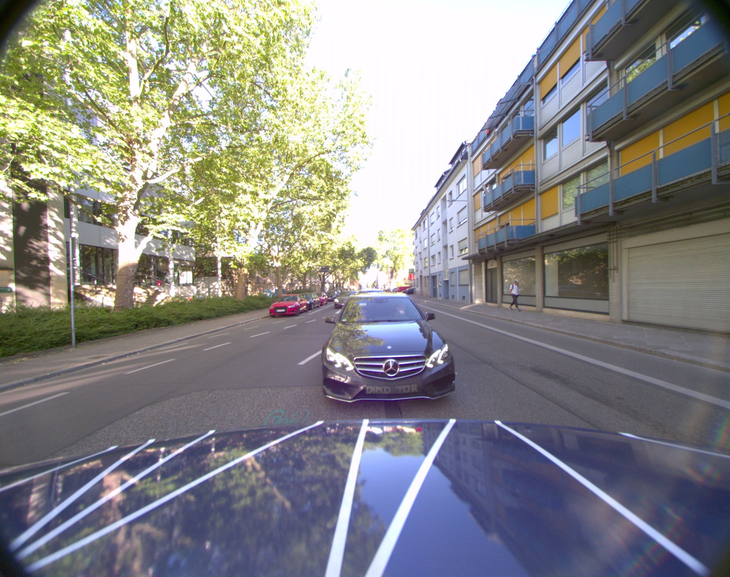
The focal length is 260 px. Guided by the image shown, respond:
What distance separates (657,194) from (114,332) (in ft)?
54.4

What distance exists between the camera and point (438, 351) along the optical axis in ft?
11.2

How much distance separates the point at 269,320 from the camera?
15463mm

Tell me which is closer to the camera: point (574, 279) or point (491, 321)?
point (491, 321)

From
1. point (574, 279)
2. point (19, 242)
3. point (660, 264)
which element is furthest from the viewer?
point (574, 279)

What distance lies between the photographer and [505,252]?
15907 mm

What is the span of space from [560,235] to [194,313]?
1733 centimetres

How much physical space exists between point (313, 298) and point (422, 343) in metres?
18.9

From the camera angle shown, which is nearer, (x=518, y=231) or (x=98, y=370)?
(x=98, y=370)

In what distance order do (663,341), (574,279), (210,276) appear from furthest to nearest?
(210,276) → (574,279) → (663,341)

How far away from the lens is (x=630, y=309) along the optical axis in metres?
8.59

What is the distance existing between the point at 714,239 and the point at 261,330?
14.9 metres

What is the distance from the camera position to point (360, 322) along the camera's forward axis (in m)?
5.41

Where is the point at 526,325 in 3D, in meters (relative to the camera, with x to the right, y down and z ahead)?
(6.52, 1.39, 10.42)

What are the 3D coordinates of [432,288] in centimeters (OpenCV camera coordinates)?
(934, -41, 3603)

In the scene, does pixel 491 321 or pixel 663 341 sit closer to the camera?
pixel 663 341

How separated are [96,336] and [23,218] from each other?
10421 millimetres

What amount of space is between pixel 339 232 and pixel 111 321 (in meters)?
25.7

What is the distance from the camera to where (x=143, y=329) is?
9908 mm

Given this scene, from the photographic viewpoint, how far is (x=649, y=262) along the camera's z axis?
800 centimetres

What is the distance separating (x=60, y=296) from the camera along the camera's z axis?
1395 centimetres

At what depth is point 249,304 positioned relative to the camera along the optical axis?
18.6 meters

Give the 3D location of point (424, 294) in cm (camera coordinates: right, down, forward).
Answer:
(929, 50, 4112)
